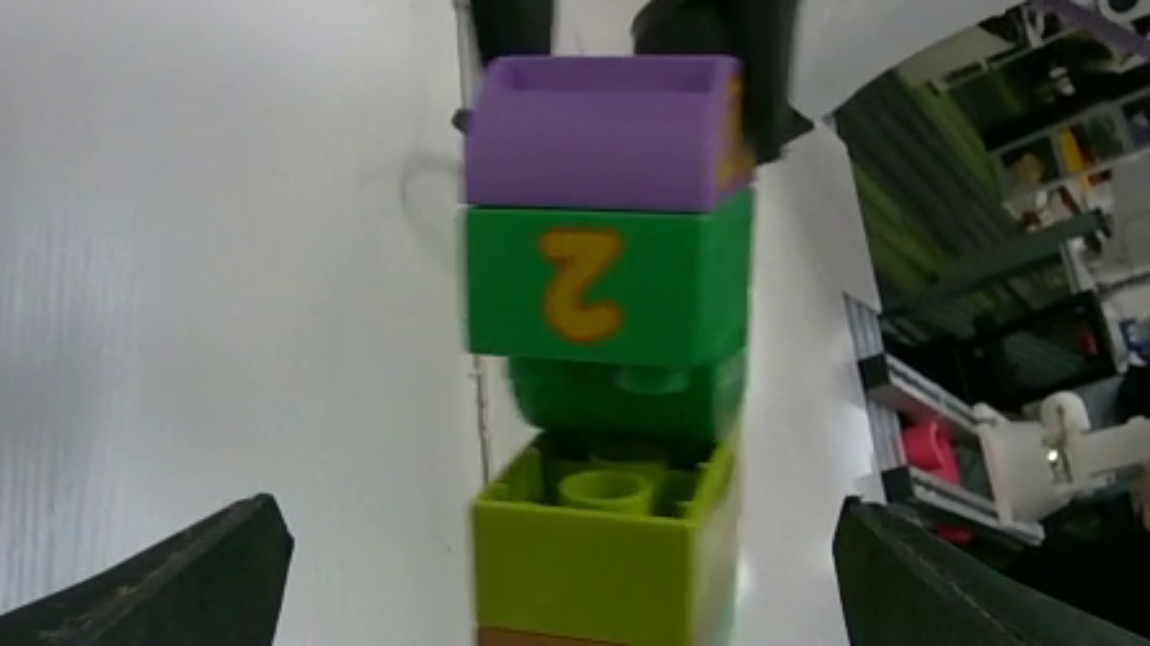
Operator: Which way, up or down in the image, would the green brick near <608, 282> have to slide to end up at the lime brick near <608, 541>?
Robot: down
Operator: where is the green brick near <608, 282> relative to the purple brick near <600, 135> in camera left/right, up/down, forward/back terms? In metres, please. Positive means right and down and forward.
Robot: [0.001, 0.018, 0.003]
